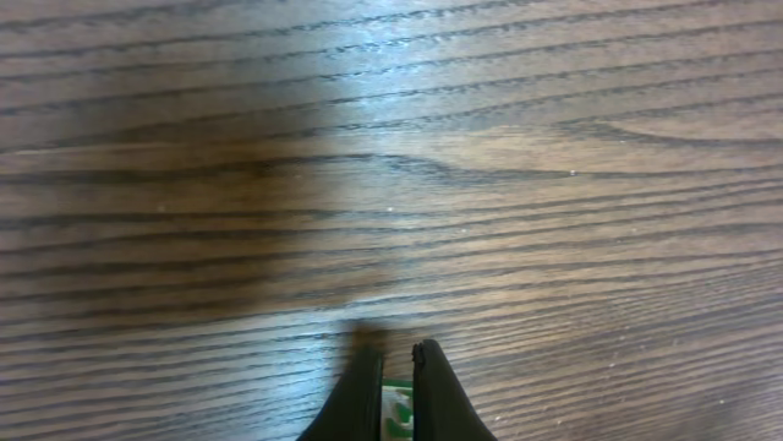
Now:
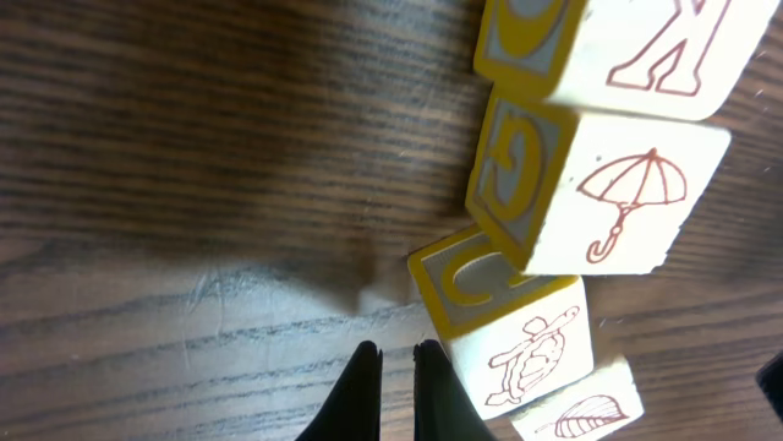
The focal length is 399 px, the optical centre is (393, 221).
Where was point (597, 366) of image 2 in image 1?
out of view
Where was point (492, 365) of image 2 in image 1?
out of view
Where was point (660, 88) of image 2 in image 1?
out of view
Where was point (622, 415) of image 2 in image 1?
out of view
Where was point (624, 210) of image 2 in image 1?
out of view
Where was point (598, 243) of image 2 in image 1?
out of view
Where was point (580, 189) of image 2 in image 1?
out of view
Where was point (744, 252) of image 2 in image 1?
out of view
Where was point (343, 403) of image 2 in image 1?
on the gripper
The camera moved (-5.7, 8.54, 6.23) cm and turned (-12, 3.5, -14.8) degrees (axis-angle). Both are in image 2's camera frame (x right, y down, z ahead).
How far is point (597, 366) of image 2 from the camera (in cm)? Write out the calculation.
Match in image 1: out of view, so can't triangulate
Depth ≈ 8.6 cm
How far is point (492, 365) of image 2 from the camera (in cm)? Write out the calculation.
Match in image 1: out of view, so can't triangulate
Depth ≈ 7.9 cm
